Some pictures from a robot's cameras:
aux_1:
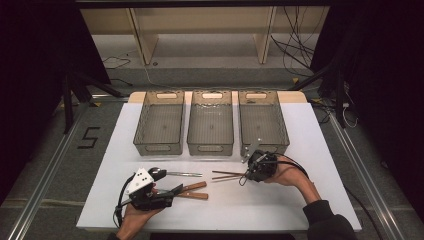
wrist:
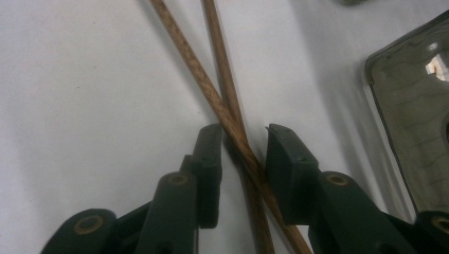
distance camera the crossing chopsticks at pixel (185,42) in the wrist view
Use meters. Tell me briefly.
Estimated at 0.113 m.
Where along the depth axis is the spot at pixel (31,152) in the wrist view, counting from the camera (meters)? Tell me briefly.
Close to 0.106 m.
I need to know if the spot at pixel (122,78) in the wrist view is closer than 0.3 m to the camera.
Yes
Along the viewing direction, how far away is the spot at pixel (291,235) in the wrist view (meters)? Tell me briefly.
0.098 m.
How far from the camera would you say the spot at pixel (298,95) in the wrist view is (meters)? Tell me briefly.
0.116 m, roughly.
